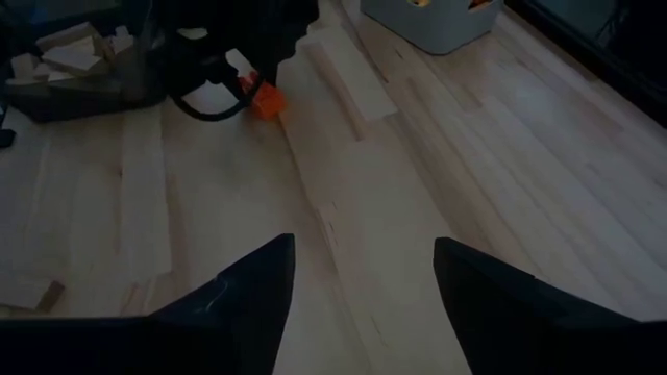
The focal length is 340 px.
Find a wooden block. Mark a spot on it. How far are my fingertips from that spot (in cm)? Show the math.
Where the fingertips would meet: at (368, 246), depth ≈ 10.9 cm
Wooden block: at (28, 292), depth ≈ 29.3 cm
Ahead = object depth - fingertip depth = 29.3 - 10.9 = 18.4 cm
Right of the fingertips ≈ -28.0 cm
Down from the fingertips ≈ 7.2 cm
Distance = √(ahead² + right² + down²) = √(18.4² + (-28.0)² + 7.2²) = 34.3 cm
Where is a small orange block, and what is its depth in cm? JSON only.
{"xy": [269, 104], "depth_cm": 40.3}
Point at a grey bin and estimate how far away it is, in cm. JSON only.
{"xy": [439, 25], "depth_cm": 41.9}
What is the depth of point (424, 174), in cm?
34.7
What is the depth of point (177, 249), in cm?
31.6
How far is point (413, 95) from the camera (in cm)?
41.5
